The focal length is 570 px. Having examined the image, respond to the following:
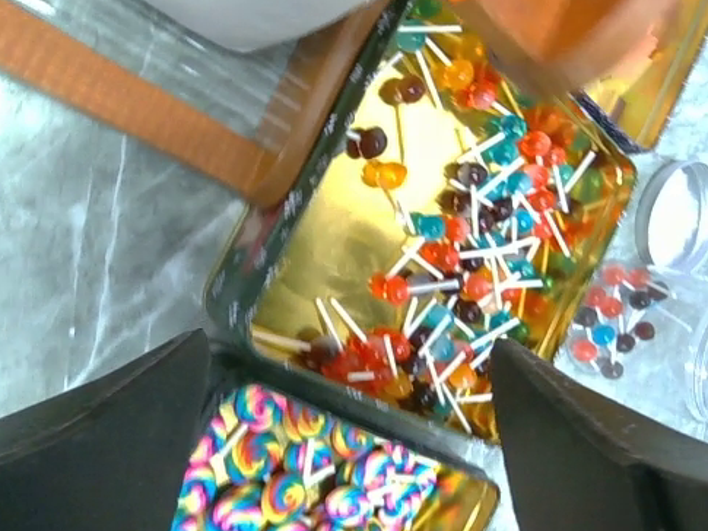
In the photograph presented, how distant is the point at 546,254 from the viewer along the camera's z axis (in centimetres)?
32.8

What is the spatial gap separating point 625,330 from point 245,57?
30.4cm

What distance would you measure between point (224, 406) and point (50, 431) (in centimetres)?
18.0

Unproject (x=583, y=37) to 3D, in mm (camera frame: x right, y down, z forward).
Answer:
(46, -46, 114)

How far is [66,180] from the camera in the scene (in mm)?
221

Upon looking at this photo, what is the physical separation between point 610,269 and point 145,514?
1.176 ft

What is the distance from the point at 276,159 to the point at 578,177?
19.2 centimetres

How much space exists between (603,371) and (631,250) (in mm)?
88

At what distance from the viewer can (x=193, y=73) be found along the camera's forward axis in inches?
9.22

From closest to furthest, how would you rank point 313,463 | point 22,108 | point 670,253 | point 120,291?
1. point 22,108
2. point 120,291
3. point 313,463
4. point 670,253

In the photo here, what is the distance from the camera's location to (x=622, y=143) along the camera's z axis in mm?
299

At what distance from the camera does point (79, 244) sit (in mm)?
227

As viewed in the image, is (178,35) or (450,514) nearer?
(178,35)

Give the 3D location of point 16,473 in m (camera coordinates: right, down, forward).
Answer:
(-0.041, 0.025, 0.069)

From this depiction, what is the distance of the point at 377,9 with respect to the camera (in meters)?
0.221

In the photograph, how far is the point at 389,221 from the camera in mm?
291

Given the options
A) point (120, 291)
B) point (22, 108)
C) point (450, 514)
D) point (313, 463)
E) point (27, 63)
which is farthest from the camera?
point (450, 514)

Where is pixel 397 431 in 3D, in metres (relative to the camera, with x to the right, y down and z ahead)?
(0.021, 0.080, 0.275)

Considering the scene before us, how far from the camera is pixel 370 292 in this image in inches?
11.47

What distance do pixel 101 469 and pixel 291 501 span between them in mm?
202

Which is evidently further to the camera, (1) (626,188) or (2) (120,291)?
(1) (626,188)

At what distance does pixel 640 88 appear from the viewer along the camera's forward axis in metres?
0.327

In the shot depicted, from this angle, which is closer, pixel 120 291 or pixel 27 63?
pixel 27 63
